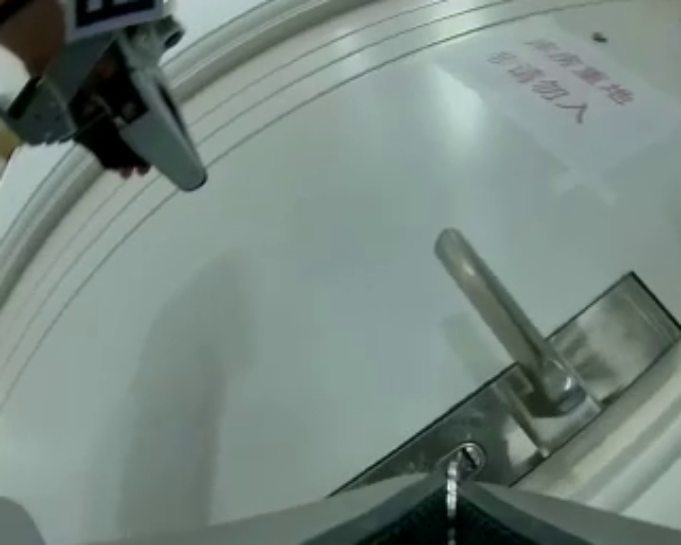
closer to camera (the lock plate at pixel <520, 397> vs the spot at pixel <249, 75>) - The lock plate at pixel <520, 397>
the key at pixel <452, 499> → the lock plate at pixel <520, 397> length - 13.3 cm
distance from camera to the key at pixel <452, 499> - 8.1 cm
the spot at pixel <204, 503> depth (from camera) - 25.3 cm
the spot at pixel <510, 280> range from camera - 23.0 cm
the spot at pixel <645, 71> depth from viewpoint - 28.2 cm
